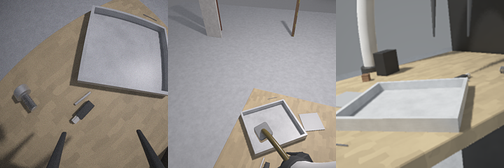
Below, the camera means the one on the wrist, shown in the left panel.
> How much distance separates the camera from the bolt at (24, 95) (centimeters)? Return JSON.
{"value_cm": 21.2}
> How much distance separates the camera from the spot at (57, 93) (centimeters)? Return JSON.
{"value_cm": 24.3}
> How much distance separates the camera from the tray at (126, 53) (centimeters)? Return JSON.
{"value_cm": 26.1}
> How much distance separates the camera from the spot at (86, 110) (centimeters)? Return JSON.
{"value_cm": 22.7}
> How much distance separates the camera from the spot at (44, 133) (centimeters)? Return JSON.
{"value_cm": 22.7}
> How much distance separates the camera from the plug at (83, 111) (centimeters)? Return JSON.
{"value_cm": 22.6}
